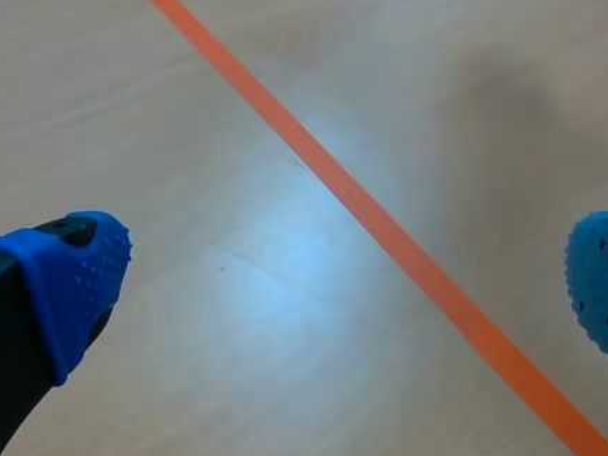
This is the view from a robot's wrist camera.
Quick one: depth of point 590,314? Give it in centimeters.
10.1 cm.
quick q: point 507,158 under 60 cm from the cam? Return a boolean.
True
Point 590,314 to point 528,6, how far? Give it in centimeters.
48.6 cm.
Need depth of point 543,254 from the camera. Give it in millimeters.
351 mm.
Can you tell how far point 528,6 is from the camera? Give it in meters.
0.504 m.
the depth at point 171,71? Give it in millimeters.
434 mm.
